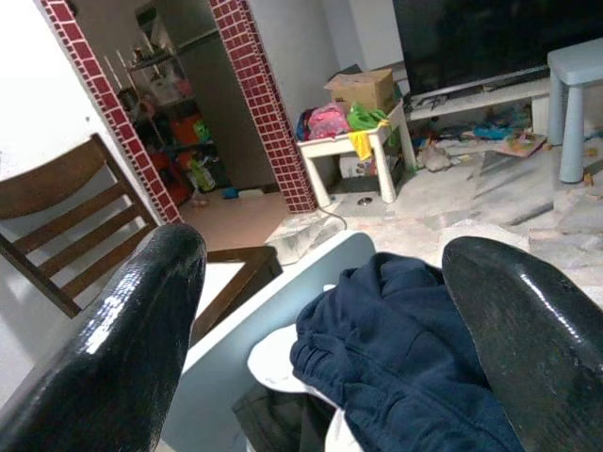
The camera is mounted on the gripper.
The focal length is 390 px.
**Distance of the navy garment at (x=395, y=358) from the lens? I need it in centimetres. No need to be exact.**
roughly 28 centimetres

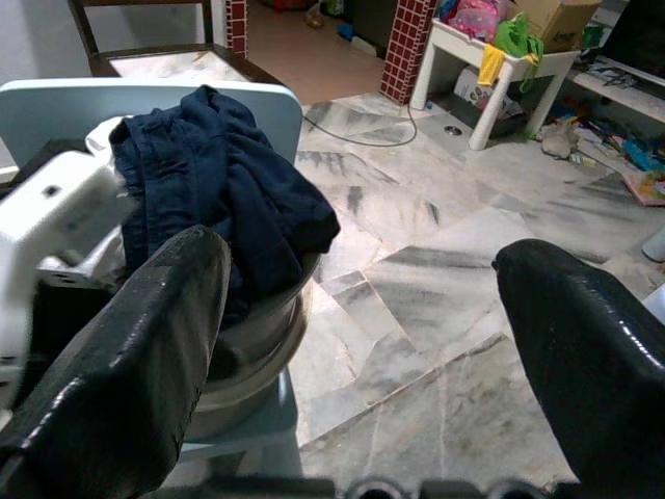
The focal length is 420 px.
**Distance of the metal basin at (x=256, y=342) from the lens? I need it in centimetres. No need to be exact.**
roughly 46 centimetres

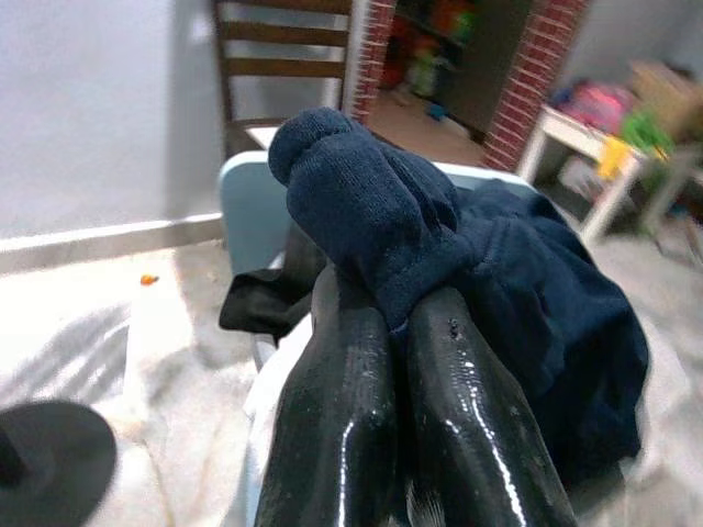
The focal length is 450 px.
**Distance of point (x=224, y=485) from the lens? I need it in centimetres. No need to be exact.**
roughly 85 centimetres

